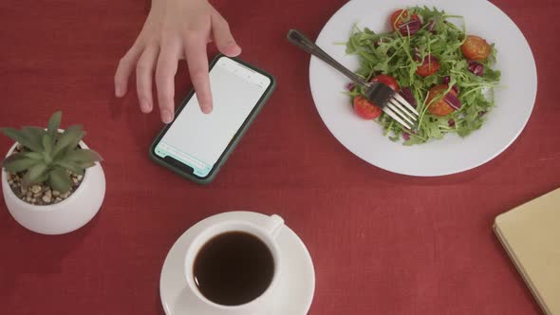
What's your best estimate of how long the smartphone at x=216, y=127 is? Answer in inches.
6.1 in

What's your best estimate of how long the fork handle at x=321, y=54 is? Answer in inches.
4.5 in

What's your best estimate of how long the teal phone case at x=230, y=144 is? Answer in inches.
6.2 in

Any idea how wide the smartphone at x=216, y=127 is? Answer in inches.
3.1 in

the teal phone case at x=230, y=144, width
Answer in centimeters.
8.1 cm

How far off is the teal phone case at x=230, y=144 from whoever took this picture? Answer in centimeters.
99.3 cm

